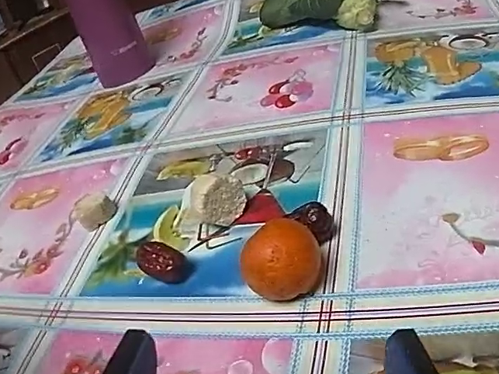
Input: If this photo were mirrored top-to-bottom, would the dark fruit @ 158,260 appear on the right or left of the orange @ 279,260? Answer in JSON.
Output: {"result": "left"}
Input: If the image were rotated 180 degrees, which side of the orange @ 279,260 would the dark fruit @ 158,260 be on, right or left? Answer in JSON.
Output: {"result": "right"}
